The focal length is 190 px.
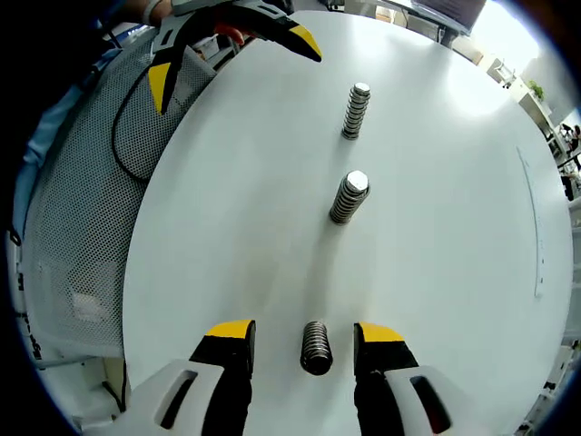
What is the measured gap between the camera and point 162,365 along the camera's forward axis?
0.407 feet

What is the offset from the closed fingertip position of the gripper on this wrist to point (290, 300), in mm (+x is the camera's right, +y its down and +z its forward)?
(-11, -11, 11)

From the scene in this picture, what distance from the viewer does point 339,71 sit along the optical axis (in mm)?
188

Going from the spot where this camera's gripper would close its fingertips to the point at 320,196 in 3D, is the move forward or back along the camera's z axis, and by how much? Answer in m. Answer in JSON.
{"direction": "forward", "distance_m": 0.026}

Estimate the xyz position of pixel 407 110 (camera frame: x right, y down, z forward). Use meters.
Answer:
(0.129, -0.145, 0.170)

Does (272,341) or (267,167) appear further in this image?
(267,167)

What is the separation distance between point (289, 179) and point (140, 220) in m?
0.169

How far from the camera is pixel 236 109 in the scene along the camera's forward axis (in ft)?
0.586

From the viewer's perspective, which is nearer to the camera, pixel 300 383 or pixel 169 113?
pixel 300 383

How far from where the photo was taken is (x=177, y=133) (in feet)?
0.587

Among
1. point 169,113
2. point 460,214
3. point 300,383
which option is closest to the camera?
point 300,383

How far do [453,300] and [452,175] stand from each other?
0.416ft

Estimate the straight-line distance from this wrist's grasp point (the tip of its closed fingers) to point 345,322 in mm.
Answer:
32

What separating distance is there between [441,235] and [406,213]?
0.139 ft

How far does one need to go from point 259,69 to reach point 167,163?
18.0 cm

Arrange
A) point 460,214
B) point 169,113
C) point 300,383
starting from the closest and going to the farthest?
point 300,383
point 460,214
point 169,113

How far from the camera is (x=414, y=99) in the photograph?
175 mm

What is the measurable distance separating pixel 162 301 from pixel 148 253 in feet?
0.164

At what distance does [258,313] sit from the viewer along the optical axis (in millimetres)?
135

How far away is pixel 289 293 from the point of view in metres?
0.137

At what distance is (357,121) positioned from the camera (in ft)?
0.448

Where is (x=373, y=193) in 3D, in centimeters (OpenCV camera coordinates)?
(6.2, -3.1, 15.0)

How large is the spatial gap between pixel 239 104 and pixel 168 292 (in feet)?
0.696

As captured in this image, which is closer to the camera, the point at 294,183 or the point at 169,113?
the point at 294,183

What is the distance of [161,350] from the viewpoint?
12.8 centimetres

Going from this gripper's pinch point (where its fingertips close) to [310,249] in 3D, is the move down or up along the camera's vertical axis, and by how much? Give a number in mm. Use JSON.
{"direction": "up", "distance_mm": 48}

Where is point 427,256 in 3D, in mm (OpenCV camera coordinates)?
(108, 21, 137)
